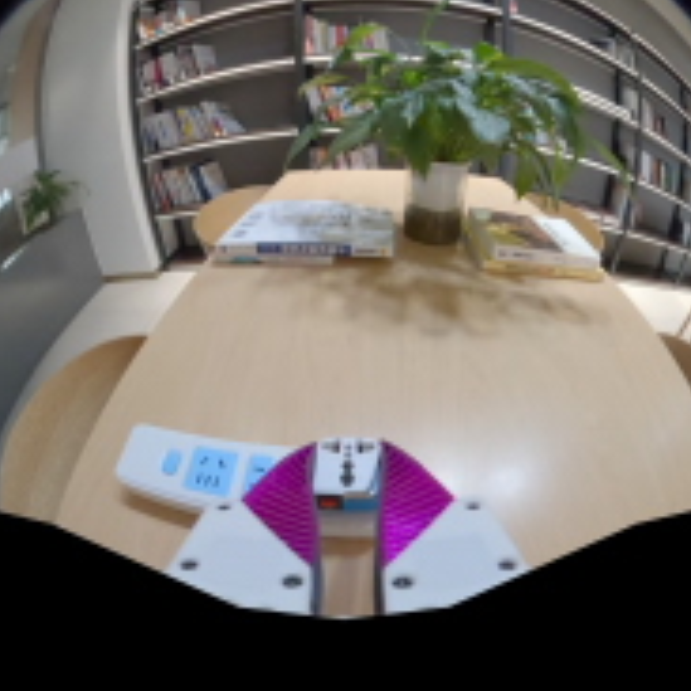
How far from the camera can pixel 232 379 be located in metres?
0.296

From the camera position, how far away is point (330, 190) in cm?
72.6

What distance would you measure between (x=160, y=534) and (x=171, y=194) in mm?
2228

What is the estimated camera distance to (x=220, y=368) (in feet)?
1.005

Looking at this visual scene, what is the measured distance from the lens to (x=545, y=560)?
0.505 feet

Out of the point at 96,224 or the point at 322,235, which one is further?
the point at 96,224

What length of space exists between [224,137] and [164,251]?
3.083 feet

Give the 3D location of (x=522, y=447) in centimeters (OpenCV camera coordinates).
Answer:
(14.1, 8.4, 22.8)

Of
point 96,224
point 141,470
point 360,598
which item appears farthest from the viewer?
point 96,224

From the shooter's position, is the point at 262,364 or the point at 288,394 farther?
the point at 262,364

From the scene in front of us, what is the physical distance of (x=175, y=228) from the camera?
212.3cm

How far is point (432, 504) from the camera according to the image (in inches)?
3.94

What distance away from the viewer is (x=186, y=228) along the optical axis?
7.207 ft

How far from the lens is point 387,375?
0.294 metres

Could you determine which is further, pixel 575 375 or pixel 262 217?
pixel 262 217

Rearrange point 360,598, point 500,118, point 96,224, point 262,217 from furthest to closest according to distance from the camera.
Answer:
point 96,224 → point 262,217 → point 500,118 → point 360,598

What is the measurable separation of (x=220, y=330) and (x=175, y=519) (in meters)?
0.216

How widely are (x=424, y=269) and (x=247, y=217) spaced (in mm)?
313

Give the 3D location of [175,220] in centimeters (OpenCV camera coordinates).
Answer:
(-126.8, -90.3, 209.5)

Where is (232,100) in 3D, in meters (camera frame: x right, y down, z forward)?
(-0.703, -1.488, 1.517)

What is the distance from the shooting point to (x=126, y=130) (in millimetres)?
1325

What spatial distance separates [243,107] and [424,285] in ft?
6.334

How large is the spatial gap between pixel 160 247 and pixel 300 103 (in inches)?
53.10
